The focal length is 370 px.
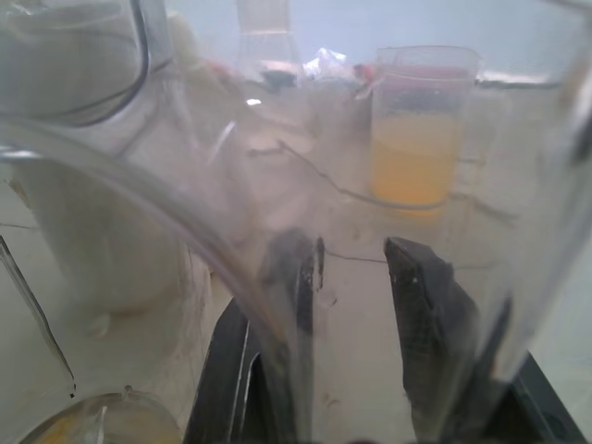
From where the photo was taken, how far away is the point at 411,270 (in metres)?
0.077

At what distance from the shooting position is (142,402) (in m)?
0.142

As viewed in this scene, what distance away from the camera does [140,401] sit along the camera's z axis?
0.466 ft

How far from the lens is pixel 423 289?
0.237 ft

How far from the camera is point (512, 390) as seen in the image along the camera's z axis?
6.0 cm

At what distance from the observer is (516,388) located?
6.0 centimetres

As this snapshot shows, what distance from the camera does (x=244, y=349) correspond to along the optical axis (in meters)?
0.064
